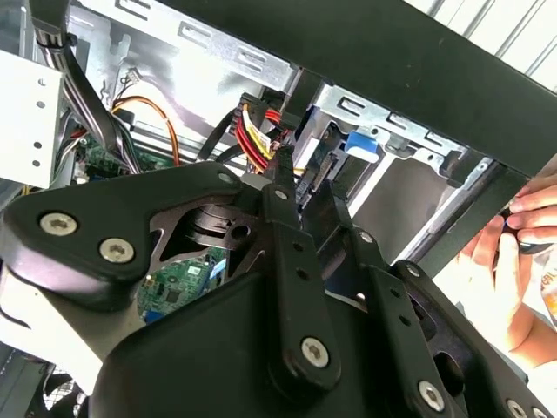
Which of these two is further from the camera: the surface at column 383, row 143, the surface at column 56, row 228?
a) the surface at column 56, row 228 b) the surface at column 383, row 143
b
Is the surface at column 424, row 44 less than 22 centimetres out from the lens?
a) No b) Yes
b
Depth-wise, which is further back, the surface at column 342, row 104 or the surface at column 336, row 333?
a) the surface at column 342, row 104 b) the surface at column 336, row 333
a
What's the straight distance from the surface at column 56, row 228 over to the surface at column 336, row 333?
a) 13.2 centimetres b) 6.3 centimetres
b
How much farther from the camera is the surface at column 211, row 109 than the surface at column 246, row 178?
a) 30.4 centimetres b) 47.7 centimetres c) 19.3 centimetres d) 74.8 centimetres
c
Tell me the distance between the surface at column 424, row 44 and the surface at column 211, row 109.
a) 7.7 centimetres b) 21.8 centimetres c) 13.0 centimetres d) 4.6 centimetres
b
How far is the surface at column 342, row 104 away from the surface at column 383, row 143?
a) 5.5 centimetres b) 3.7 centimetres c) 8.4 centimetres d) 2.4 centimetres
b
